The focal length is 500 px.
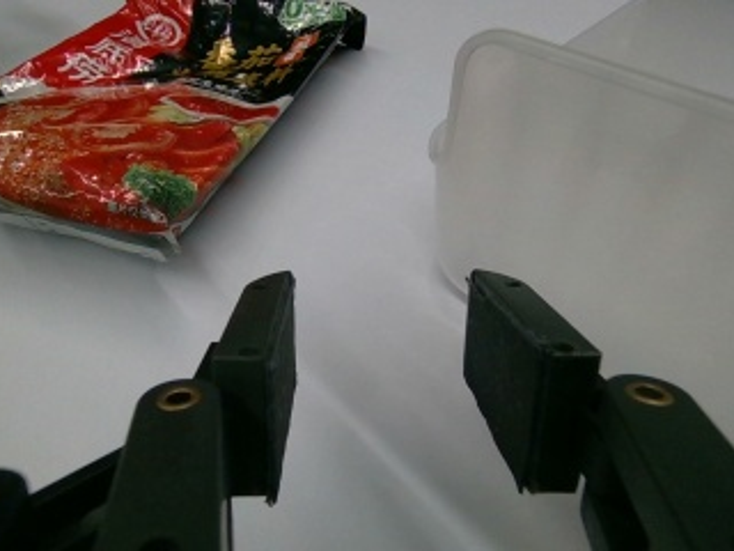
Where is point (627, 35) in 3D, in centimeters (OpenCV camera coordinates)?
(10.9, -10.1, 21.4)

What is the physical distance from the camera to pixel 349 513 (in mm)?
129

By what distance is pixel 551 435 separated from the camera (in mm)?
75

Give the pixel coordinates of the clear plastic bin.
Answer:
[657, 230]

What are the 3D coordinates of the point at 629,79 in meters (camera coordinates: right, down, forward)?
(0.049, -0.037, 0.095)

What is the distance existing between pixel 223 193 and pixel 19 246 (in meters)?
0.085

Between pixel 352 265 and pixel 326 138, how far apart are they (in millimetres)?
84

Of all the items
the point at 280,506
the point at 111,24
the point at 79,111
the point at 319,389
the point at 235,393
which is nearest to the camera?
the point at 235,393

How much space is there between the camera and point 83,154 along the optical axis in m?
0.178

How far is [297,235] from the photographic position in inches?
7.76

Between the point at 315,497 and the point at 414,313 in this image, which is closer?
the point at 315,497

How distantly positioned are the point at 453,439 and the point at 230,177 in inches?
5.83

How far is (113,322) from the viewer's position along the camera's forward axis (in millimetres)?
170

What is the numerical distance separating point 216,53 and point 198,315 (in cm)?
17.5

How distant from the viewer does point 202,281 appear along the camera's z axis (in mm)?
182

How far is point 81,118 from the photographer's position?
0.196 meters

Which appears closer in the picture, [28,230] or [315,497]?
[315,497]

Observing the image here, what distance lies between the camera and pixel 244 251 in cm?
19.2
